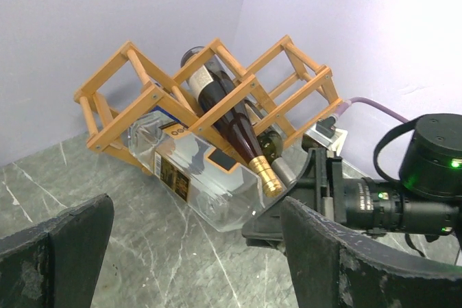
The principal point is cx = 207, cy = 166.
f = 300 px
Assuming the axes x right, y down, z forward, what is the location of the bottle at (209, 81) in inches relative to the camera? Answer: (0.1, -5.8, 20.5)
